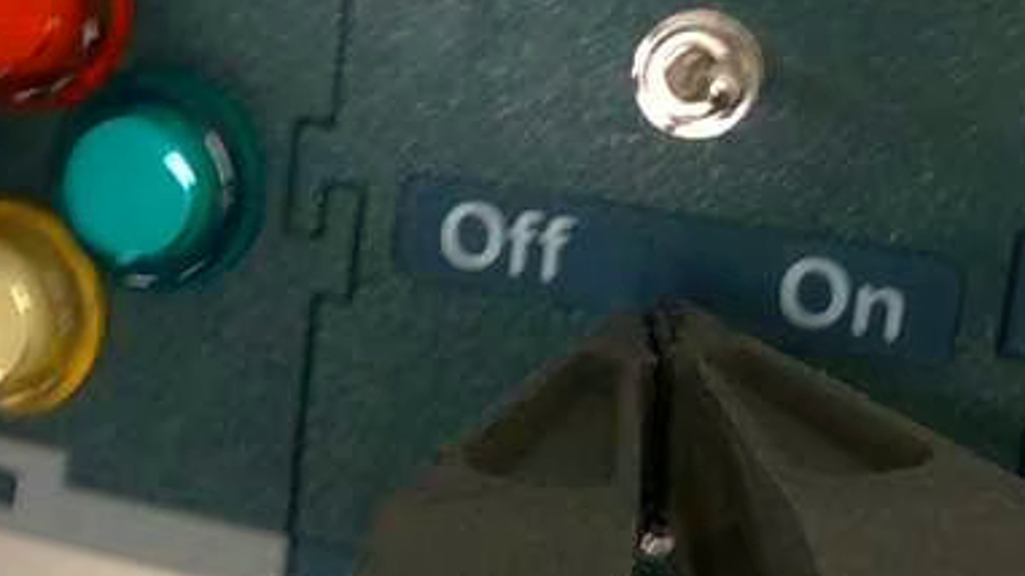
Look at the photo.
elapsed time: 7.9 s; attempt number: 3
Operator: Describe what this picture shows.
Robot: A close-up of a dark green panel with red, teal and yellow round buttons or lights at the left, a shiny metal toggle switch, and a blue Off/On label, with the gripper's jaws in front.
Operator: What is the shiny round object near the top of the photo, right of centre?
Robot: A toggle switch
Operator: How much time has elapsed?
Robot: The elapsed time is 7.9 s.
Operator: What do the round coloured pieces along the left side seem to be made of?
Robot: Shiny plastic
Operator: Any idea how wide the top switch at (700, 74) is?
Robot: roughly 0.018 metres
